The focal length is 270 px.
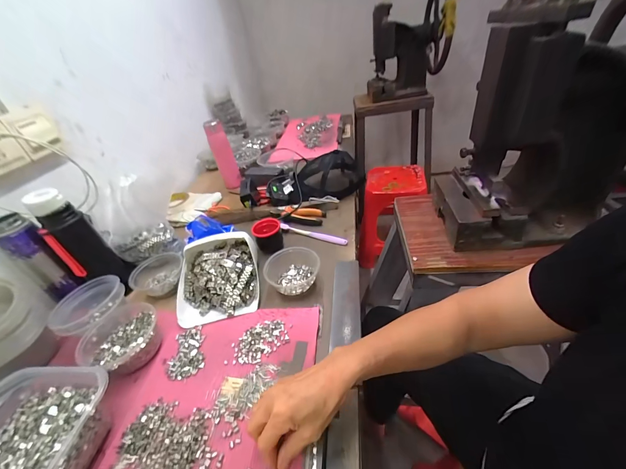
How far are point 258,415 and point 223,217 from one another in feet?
1.815

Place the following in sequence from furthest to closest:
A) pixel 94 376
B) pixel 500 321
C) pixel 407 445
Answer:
pixel 407 445, pixel 94 376, pixel 500 321

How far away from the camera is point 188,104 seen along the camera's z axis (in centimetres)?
112.1

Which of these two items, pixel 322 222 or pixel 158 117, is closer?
pixel 322 222

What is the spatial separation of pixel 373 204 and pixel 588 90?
2.976 feet

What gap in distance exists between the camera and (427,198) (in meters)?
0.779

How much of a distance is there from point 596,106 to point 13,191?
1051 mm

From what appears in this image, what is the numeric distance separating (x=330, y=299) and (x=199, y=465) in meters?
0.290

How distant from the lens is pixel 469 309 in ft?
1.177

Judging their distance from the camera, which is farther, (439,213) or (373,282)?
(373,282)

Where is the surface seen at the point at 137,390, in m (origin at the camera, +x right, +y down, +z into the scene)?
(-0.265, 0.235, 0.415)

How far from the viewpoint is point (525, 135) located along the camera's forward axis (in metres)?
0.493

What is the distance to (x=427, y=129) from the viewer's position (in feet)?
5.411

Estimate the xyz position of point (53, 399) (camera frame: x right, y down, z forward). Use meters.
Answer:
(-0.352, 0.224, 0.372)

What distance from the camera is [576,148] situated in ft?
1.633

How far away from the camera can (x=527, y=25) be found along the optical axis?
0.409 meters

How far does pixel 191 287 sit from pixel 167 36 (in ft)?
3.078

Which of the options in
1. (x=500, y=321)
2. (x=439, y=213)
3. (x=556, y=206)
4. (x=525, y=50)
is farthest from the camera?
(x=439, y=213)

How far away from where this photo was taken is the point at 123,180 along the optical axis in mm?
601

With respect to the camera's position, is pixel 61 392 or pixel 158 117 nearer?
pixel 61 392

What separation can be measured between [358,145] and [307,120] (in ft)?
1.655

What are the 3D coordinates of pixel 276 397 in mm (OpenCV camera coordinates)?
(-40, 178, 300)

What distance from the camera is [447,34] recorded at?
4.306 feet
